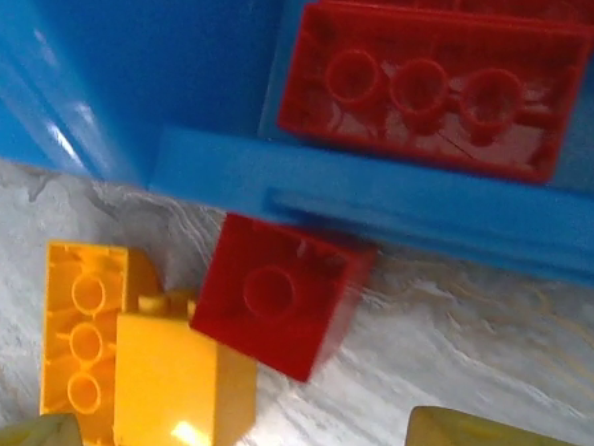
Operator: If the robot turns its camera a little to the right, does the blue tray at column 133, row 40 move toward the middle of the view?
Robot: no
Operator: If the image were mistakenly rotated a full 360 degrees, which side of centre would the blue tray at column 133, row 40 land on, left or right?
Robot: left
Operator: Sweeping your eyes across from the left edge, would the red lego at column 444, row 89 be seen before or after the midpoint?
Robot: after
